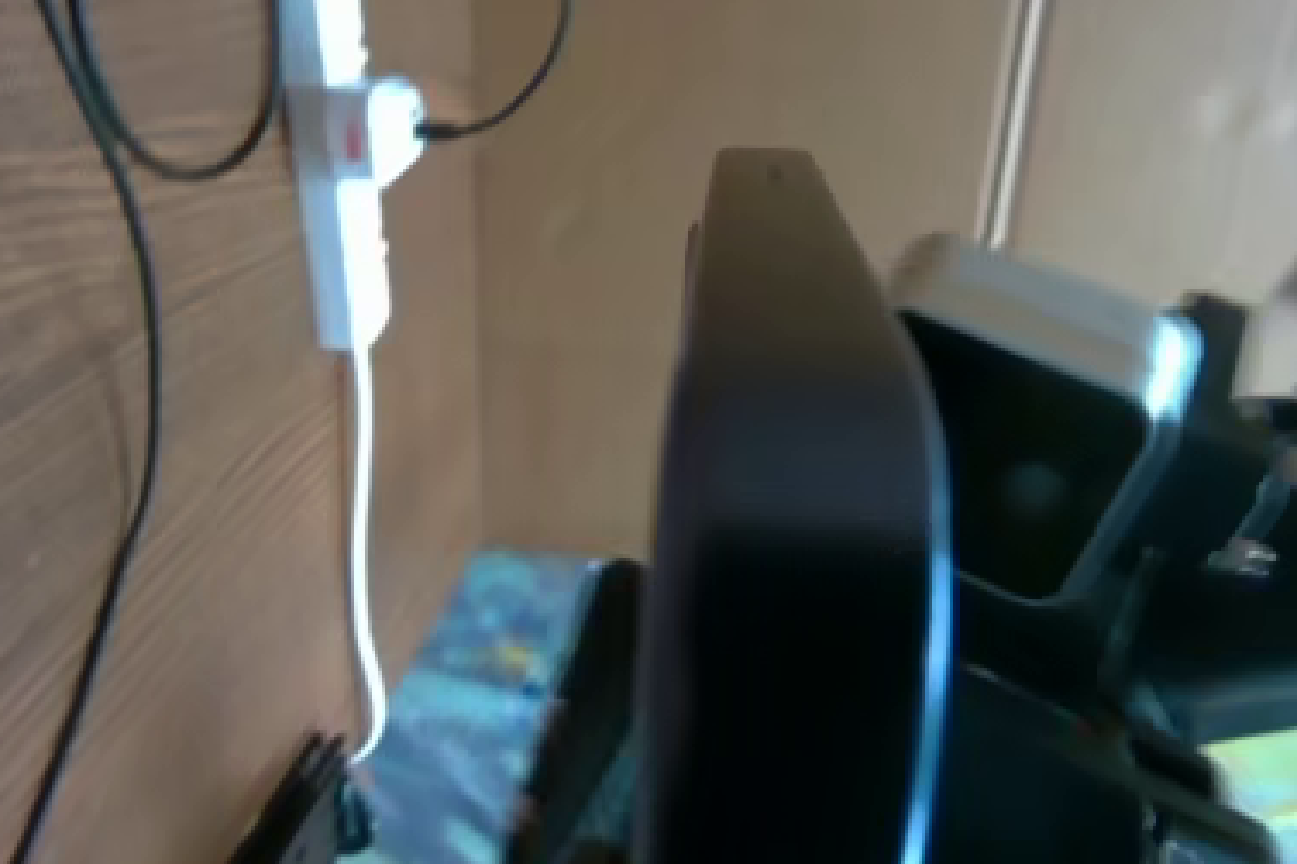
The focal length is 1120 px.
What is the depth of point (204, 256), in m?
0.52
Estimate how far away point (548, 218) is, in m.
0.97
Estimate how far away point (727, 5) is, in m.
0.89
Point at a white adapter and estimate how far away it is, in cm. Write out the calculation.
Position in the image: (356, 115)
Edges: (295, 160), (421, 143)
Size in the image = √((421 - 295)² + (160 - 143)²) = 127 px
True size ≈ 6.7 cm
Distance = focal length × true size / size in the image = 1120 × 6.7 / 127 = 59.1 cm
